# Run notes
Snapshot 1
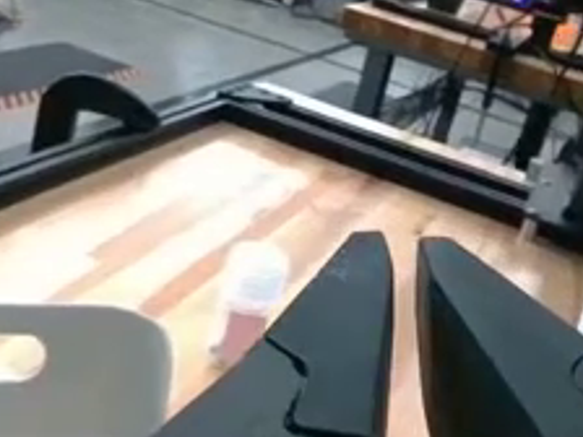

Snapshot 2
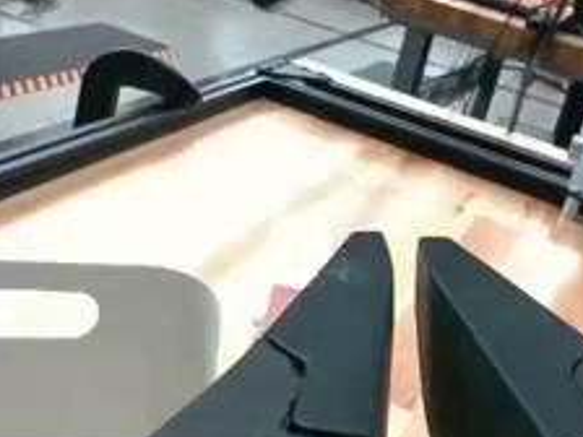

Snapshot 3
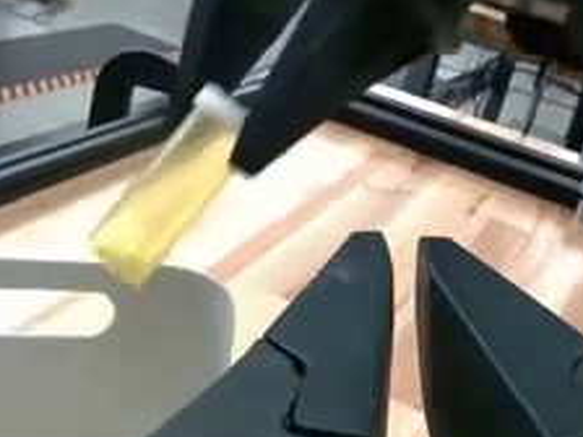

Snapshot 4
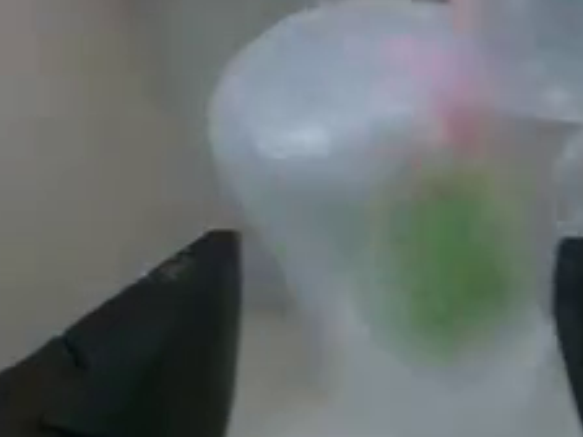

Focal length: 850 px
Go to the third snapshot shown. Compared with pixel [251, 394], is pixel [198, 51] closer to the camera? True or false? False.
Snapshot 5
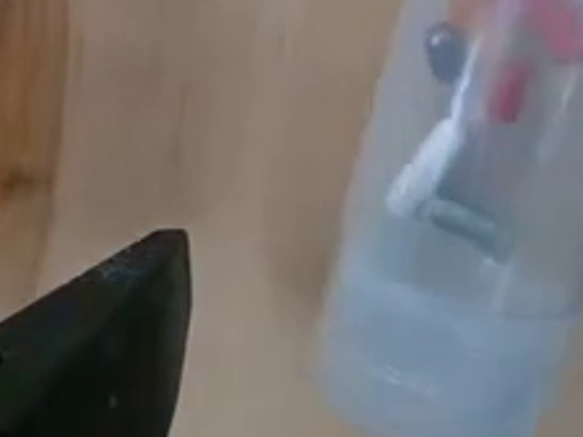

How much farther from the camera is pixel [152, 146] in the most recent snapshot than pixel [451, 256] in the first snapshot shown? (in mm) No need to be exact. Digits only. 20
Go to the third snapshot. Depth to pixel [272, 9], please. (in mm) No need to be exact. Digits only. 278
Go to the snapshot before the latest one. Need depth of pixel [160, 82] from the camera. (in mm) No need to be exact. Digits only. 145
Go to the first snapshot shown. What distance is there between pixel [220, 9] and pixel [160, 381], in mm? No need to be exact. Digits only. 4971
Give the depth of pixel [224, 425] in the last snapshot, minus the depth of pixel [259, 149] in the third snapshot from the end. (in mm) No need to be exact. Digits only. -117
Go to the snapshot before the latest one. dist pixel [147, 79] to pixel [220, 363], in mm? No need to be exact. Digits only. 62
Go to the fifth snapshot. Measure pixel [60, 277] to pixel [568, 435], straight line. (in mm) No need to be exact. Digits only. 87
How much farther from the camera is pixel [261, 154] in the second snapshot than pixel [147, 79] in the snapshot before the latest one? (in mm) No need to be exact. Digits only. 551
